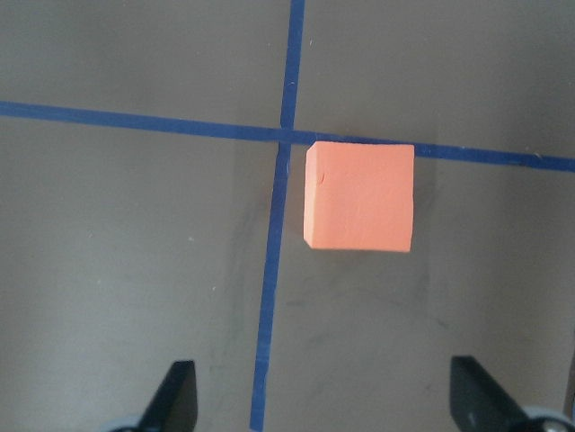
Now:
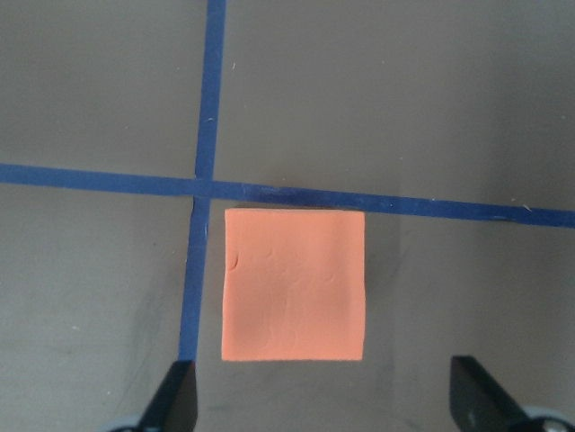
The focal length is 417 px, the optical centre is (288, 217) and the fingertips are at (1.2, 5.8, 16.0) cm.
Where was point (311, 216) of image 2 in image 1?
[376, 148]
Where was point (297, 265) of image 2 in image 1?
[366, 182]
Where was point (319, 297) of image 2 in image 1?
[380, 205]
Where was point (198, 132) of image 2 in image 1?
[283, 93]
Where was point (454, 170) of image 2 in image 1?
[479, 124]
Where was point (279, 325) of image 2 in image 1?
[352, 224]
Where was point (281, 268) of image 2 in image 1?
[354, 183]
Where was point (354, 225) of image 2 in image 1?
[406, 155]
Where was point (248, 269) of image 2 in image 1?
[331, 184]
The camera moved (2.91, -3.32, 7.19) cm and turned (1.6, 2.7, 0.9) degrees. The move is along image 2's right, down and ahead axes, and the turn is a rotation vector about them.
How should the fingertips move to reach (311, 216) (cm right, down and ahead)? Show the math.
In image 1: (376, 148)
Lens distortion: small
With the camera's turn undone = (376, 148) rotated by (-1.6, -2.7, -0.9) degrees = (354, 159)
Disparity in y = 159 - 216 = -57 px
Pixels from centre = 159 - 217 = -58 px
Depth = (focal length · move down - pixels from centre · move ahead) / disparity = (417 · (-3.32) - (-58) · 7.19) / (-57) = (-1384.44 - (-417.02)) / (-57) = -967.42 / (-57) = 17.0 cm
Right of the camera = (x - centre x) · depth / focal length = (311 - 288) · 17.0 / 417 = 0.9 cm
Down from the camera = (y - centre y) · depth / focal length = (216 - 217) · 17.0 / 417 = 0.0 cm
From the fingertips = (right, down, depth) - fingertips = (0.9, 0.0, 17.0) - (1.2, 5.8, 16.0) = (-0.3, -5.8, 1.0) cm
Would closing now pinch that exact spot? no
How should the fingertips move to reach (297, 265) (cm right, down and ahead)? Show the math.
In image 1: (366, 182)
Lens distortion: small
With the camera's turn undone = (366, 182) rotated by (-1.6, -2.7, -0.9) degrees = (345, 193)
Disparity in y = 193 - 265 = -72 px
Pixels from centre = 193 - 217 = -24 px
Depth = (focal length · move down - pixels from centre · move ahead) / disparity = (417 · (-3.32) - (-24) · 7.19) / (-72) = (-1384.44 - (-172.56)) / (-72) = -1211.88 / (-72) = 16.8 cm
Right of the camera = (x - centre x) · depth / focal length = (297 - 288) · 16.8 / 417 = 0.4 cm
Down from the camera = (y - centre y) · depth / focal length = (265 - 217) · 16.8 / 417 = 1.9 cm
From the fingertips = (right, down, depth) - fingertips = (0.4, 1.9, 16.8) - (1.2, 5.8, 16.0) = (-0.8, -3.9, 0.8) cm
Would closing now pinch that exact spot? no
